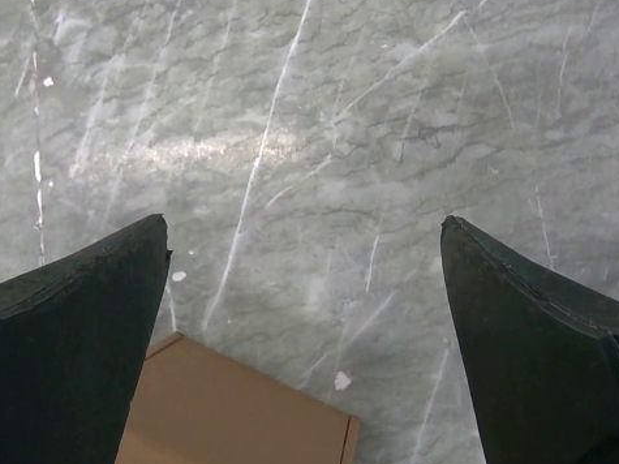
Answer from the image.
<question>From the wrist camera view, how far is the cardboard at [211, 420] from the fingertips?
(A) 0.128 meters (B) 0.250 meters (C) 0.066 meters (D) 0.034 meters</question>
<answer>A</answer>
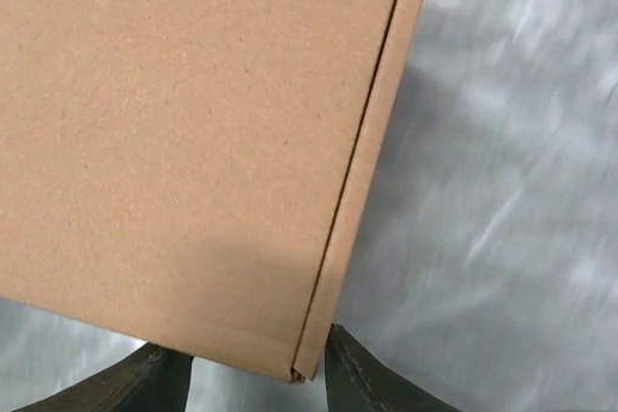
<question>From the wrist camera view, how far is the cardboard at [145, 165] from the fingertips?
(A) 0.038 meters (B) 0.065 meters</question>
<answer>B</answer>
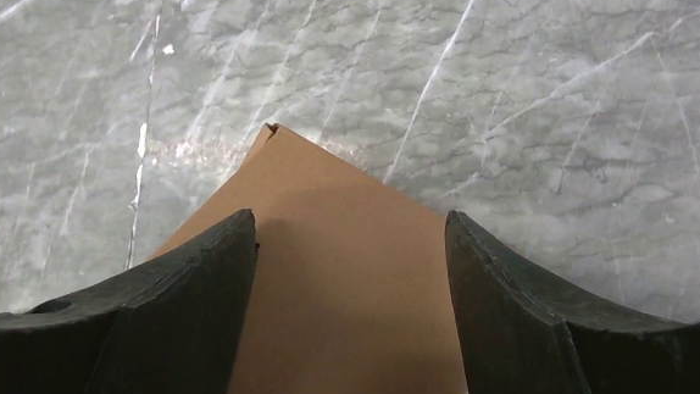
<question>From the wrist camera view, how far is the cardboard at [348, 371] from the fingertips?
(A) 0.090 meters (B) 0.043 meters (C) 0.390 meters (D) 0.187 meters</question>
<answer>B</answer>
